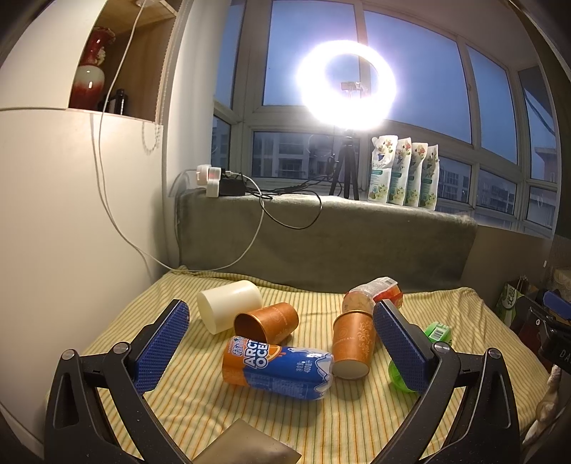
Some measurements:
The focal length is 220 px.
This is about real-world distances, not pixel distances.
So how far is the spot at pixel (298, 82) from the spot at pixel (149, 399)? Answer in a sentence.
The segment joining the spot at pixel (298, 82) and the spot at pixel (149, 399) has a length of 57.4in.
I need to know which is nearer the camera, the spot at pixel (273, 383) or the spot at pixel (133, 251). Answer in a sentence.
Of the two, the spot at pixel (273, 383) and the spot at pixel (133, 251), the one nearest the camera is the spot at pixel (273, 383).
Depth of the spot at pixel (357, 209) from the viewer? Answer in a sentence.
The spot at pixel (357, 209) lies at roughly 18.9in from the camera.
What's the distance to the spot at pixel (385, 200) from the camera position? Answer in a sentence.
From the lens, the spot at pixel (385, 200) is about 24.6in away.
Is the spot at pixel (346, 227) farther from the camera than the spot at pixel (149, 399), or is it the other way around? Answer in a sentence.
Depth comparison of the spot at pixel (346, 227) and the spot at pixel (149, 399): the farther is the spot at pixel (346, 227).
